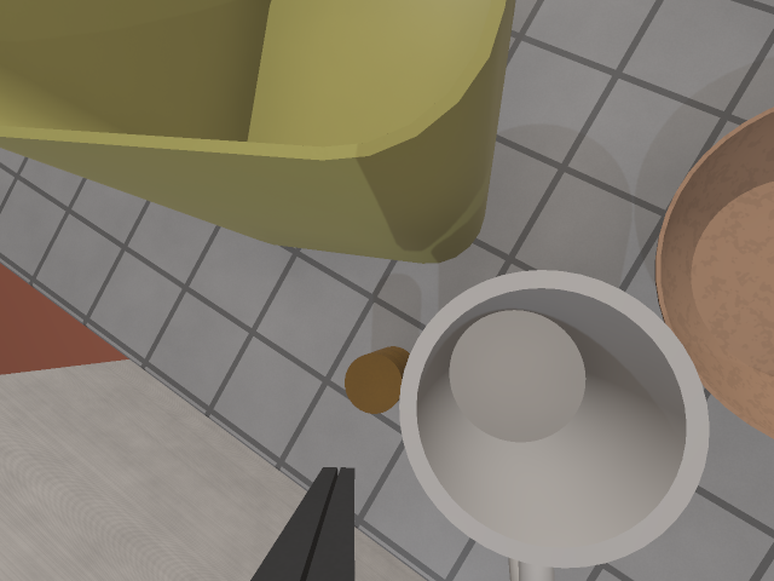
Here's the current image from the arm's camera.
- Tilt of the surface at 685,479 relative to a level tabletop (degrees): 0
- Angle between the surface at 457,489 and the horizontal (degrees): 89
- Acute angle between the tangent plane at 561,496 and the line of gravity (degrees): 2
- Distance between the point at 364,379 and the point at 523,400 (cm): 7.2
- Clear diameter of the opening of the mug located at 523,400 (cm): 6.7
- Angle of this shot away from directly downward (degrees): 13
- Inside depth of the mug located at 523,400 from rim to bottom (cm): 7.5
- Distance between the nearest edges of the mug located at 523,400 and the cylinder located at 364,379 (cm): 0.8
